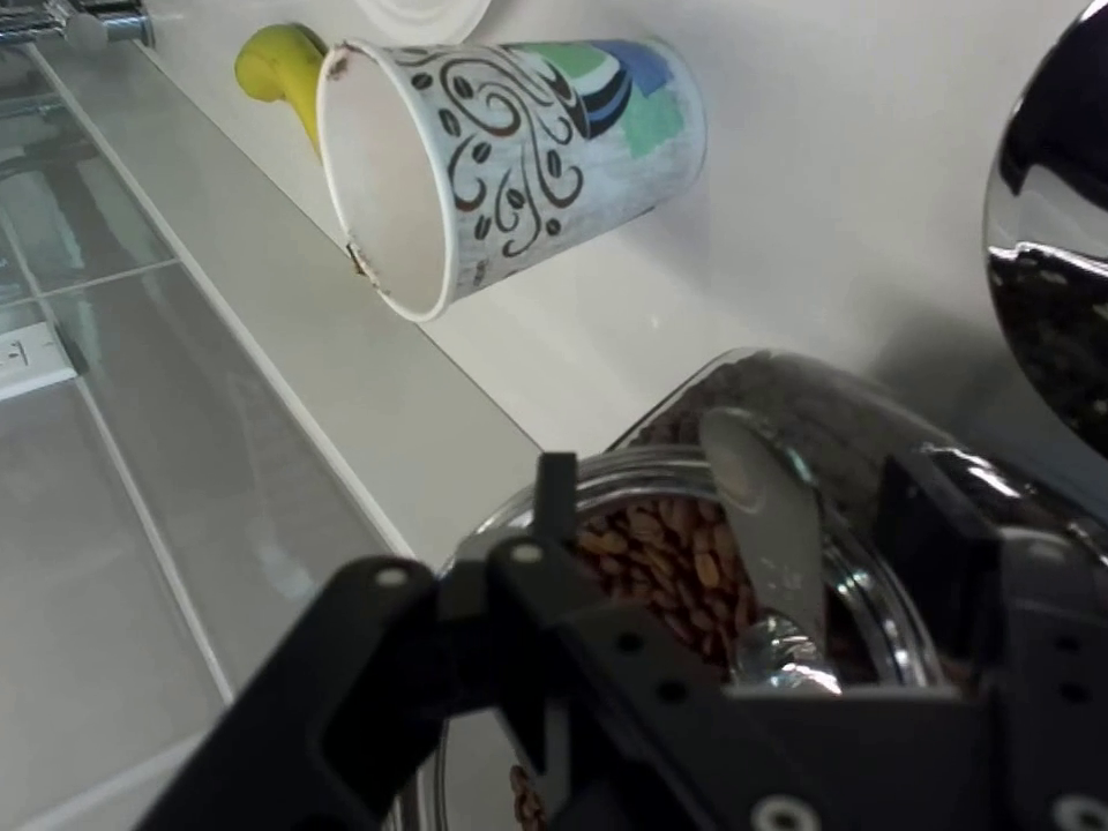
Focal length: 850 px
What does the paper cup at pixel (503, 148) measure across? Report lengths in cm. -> 6.9 centimetres
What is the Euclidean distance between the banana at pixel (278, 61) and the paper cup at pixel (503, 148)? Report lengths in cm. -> 36.7 centimetres
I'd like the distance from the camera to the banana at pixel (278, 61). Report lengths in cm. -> 53.6 centimetres
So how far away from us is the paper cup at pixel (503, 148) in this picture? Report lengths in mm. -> 243 millimetres
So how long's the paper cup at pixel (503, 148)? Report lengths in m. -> 0.128 metres
